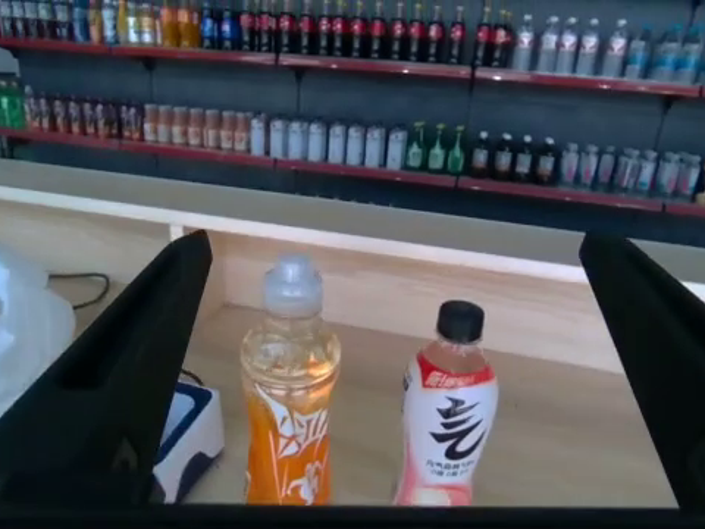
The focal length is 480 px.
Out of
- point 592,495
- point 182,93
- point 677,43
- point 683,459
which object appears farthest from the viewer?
point 182,93

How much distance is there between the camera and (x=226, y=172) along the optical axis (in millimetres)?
2400

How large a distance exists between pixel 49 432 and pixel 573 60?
2.178 metres

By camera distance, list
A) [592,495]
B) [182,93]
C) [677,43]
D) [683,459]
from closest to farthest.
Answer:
[683,459]
[592,495]
[677,43]
[182,93]

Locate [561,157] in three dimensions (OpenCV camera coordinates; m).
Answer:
(0.834, -0.422, 1.883)

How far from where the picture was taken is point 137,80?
242.1cm

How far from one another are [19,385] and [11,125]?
7.592ft

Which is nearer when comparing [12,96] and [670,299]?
[670,299]

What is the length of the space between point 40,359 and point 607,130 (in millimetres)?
2116

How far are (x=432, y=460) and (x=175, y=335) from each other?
0.271m

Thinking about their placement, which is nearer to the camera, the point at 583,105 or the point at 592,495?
the point at 592,495

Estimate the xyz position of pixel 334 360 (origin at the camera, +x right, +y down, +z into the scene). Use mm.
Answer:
(-12, 67, 335)

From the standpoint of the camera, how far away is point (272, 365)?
321 mm

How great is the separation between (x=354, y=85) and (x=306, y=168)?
44.0 centimetres

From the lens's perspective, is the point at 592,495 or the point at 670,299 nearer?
the point at 670,299

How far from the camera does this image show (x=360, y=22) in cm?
201.3

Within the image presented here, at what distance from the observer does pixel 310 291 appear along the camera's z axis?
1.057 ft

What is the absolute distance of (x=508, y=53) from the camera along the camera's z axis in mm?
1942

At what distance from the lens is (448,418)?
31.1 cm

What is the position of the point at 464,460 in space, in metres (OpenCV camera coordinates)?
(0.077, 0.133, 0.323)

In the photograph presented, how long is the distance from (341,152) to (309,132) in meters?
0.169

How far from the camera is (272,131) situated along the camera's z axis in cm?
218.7

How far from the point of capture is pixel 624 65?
1.825 metres
